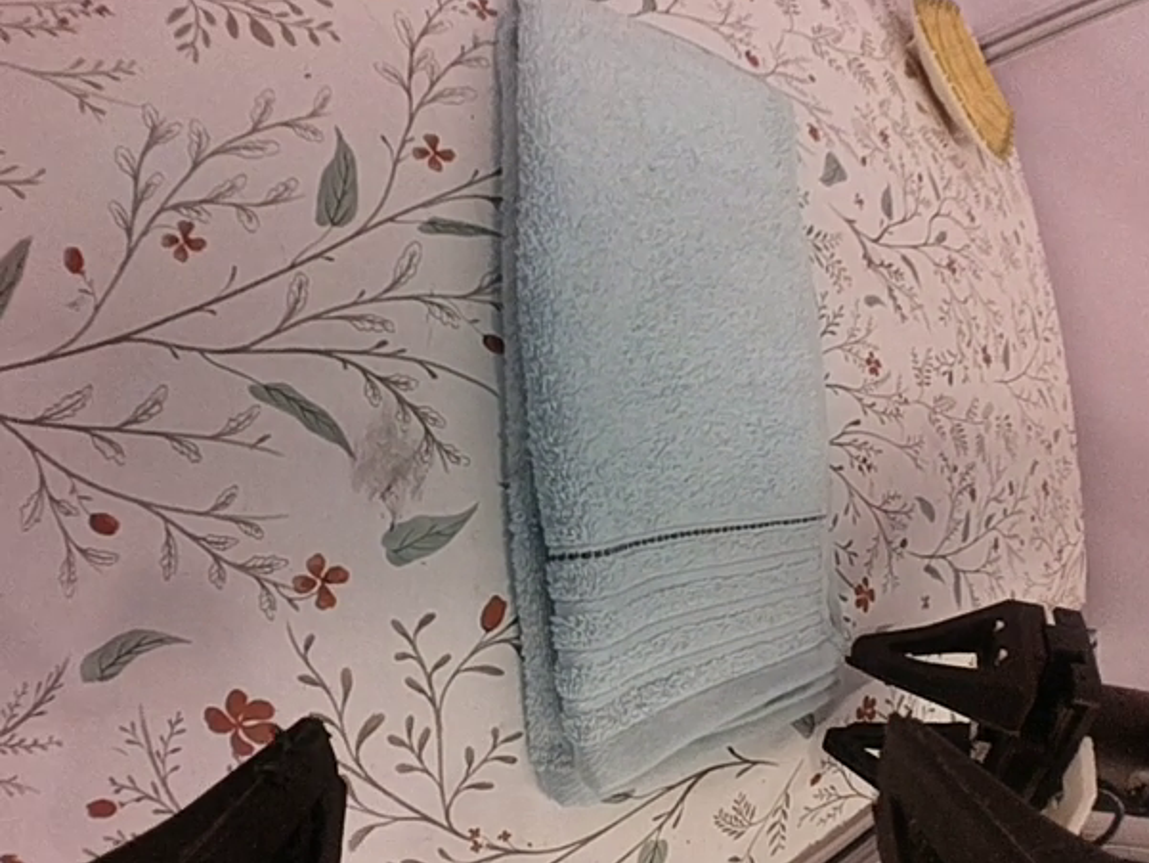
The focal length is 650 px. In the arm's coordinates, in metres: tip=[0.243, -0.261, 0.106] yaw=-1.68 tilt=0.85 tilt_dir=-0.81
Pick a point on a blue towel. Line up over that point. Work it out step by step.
Blue towel: at (664, 437)
Spot straight below the gripper: (402, 659)
Error right in the picture ≈ 0.084 m
Error up in the picture ≈ 0.071 m
Picture right, in the arm's axes = (cos(yaw), sin(yaw)) = (cos(-1.68), sin(-1.68)) = (-0.109, -0.994)
Picture up, in the arm's axes = (-sin(yaw), cos(yaw)) = (0.994, -0.109)
Move = error right × picture right + error up × picture up = 0.084 × (-0.109, -0.994) + 0.071 × (0.994, -0.109) = (0.061, -0.091) m
Goal = tip + move = (0.243, -0.261) + (0.061, -0.091) = (0.304, -0.352) m
Distance to move = √(0.061² + (-0.091)²) = 0.110 m
Lined up to begin with (within 0.02 m)? 0.110 ≥ 0.02, so no
